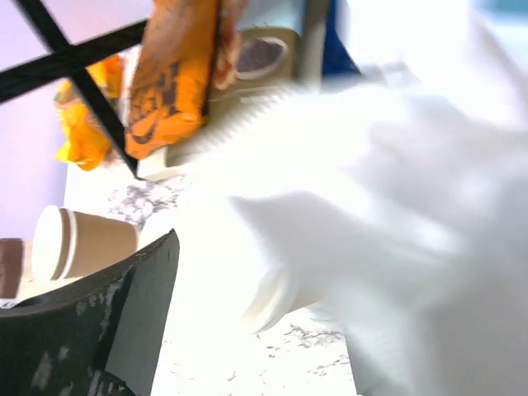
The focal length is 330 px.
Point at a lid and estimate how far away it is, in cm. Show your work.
Position in the image: (50, 251)
Endpoints: (46, 281), (56, 206)
Apparent span = √((56 - 46)² + (281 - 206)²) = 76 px
Actual span ≈ 8.3 cm
Distance from the camera = focal length · actual span / apparent span = 330 · 8.3 / 76 = 36.0 cm
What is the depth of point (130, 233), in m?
0.418
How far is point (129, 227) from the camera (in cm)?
42.5
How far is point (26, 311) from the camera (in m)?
0.068
